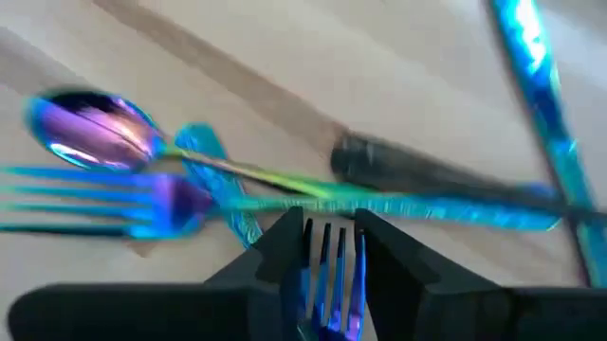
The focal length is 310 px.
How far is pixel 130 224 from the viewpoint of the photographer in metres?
0.117

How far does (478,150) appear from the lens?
0.132m

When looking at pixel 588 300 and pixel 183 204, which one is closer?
pixel 588 300

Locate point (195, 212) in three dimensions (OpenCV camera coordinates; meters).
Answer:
(-0.041, 0.016, 0.119)

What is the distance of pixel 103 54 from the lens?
5.33 inches

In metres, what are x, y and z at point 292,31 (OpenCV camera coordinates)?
(-0.005, -0.065, 0.144)

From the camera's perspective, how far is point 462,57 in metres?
0.144

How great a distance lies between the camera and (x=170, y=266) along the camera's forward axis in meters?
0.115

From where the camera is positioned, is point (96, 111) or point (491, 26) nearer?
point (96, 111)

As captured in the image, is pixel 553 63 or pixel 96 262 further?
pixel 553 63

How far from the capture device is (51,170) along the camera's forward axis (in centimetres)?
12.1

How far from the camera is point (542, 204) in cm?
12.6

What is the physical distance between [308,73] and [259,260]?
9.6 cm

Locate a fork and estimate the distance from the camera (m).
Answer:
[339, 285], 0.115 m

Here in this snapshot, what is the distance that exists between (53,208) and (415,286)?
0.131m

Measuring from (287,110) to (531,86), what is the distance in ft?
0.371

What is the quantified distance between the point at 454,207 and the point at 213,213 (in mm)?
95

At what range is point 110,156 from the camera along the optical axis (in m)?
0.121
